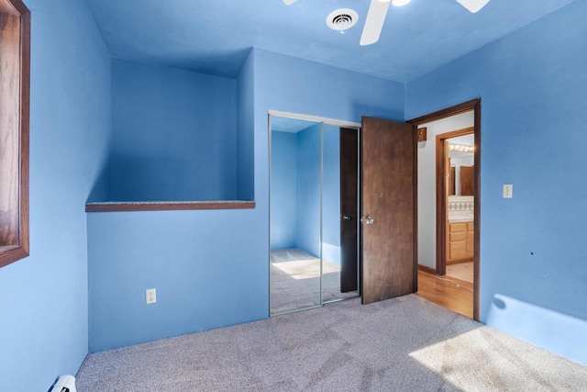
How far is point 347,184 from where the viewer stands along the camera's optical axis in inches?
118

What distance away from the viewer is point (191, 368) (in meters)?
1.70

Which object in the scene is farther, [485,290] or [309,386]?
[485,290]

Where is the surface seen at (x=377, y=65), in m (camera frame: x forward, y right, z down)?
(2.72, 0.88, -1.36)

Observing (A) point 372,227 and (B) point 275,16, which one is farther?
(A) point 372,227

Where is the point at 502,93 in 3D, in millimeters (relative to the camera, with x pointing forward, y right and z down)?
(2203, 1770, -871)

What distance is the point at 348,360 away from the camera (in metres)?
1.78

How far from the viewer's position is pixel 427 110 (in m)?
2.87

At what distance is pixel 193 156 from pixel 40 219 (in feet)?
5.64

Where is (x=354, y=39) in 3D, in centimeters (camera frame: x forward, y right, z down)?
(223, 52, -135)

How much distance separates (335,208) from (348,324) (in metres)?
1.35

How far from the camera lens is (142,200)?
2.69 meters

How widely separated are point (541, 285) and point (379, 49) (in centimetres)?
233

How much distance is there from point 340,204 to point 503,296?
1.65 metres

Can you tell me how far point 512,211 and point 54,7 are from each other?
3.36 meters

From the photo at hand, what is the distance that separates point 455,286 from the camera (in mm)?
3250

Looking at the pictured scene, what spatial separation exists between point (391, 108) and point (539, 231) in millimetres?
1850

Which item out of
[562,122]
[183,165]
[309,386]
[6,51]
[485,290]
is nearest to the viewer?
[6,51]

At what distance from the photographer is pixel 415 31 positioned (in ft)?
6.97

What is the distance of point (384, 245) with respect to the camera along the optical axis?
2842 millimetres

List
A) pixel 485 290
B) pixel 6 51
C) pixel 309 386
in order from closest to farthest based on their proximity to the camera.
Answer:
pixel 6 51
pixel 309 386
pixel 485 290

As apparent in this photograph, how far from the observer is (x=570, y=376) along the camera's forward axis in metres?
1.63
